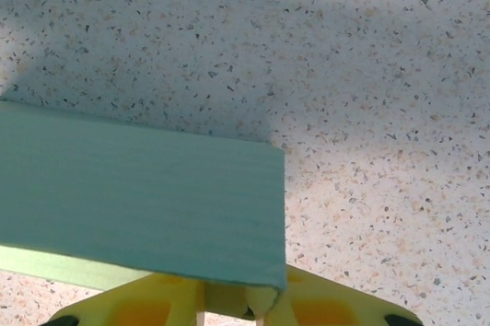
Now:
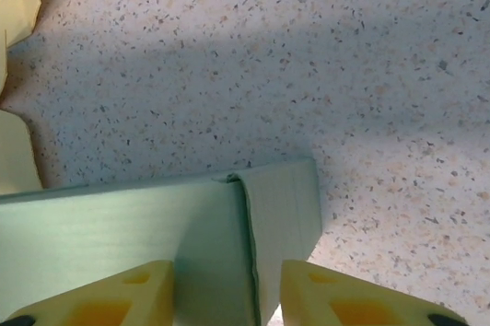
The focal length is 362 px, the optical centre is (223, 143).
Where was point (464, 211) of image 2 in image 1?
[418, 129]
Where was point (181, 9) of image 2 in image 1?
out of view
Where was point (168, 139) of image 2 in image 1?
[139, 30]
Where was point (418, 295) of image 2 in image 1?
[370, 200]
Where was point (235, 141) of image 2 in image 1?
[218, 42]
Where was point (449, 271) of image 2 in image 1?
[397, 179]
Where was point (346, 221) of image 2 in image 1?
[319, 132]
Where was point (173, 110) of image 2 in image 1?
out of view
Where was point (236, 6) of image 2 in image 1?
out of view
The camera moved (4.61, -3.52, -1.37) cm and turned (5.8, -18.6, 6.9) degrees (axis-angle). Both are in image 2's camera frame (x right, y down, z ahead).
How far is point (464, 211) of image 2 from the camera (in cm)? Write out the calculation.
Same point in image 1: (418, 129)
Lens distortion: small
With the camera's turn undone = (418, 129) rotated by (-5.8, 18.6, -6.9) degrees = (607, 129)
Parallax in x = 607 - 464 = 143 px
Pixels from centre = 607 - 223 = 384 px
Depth = (focal length · move right - pixels from centre · move ahead) / parallax = (362 · 4.61 - 384 · (-1.37)) / 143 = (1668.82 - (-526.08)) / 143 = 2194.9 / 143 = 15.3 cm
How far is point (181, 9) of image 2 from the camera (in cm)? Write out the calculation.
Same point in image 1: out of view, so can't triangulate
Estimated depth ≈ 20.7 cm
